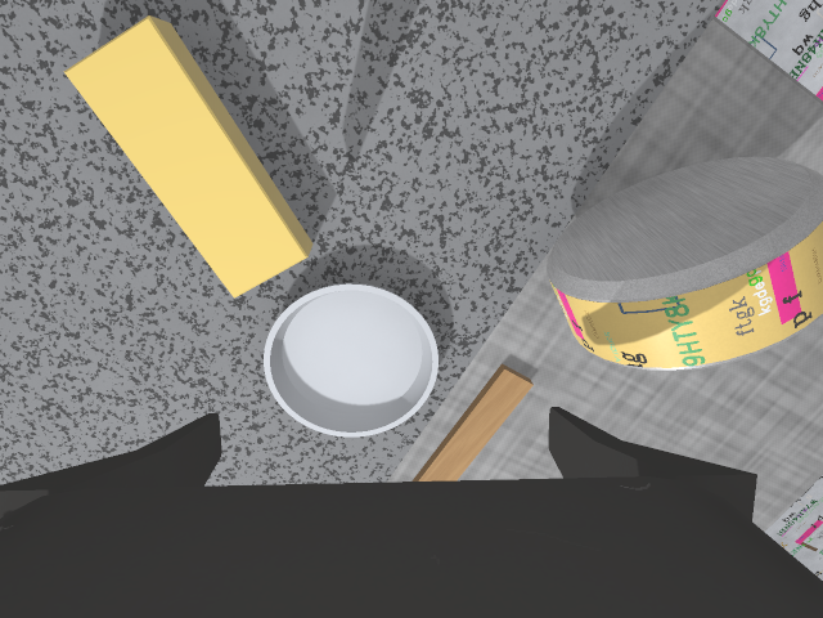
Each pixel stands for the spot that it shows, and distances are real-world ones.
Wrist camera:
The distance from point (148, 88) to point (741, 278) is 18 centimetres.
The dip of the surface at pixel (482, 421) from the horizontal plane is 0 deg.
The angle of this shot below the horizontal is 67 deg.
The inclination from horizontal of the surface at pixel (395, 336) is 0 deg.
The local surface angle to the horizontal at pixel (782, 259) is 7 deg.
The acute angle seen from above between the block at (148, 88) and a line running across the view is 62 deg.
